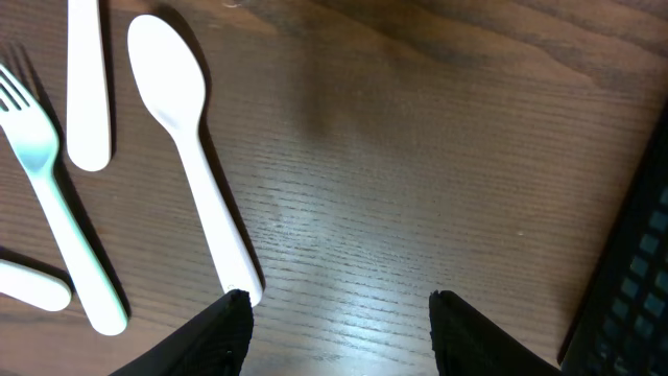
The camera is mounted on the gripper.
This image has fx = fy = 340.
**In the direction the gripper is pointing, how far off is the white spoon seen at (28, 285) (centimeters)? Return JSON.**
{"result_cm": 8.2}

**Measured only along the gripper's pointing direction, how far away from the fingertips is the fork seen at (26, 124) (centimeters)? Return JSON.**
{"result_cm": 10.0}

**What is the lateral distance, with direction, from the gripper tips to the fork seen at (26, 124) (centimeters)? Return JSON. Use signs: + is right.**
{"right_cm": -16.1}

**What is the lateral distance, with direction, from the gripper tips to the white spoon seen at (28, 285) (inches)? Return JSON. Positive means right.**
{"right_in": -7.2}

